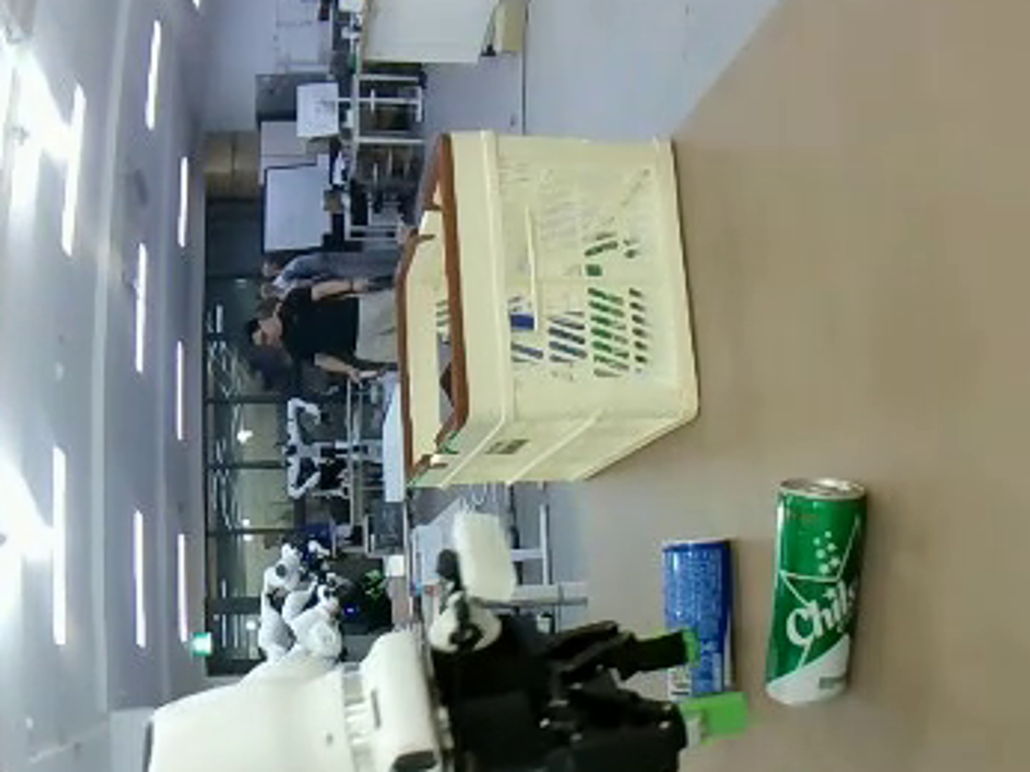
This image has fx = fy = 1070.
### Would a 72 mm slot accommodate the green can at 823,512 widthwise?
yes

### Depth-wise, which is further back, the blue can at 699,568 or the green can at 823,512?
the blue can

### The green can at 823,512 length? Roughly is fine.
about 137 mm

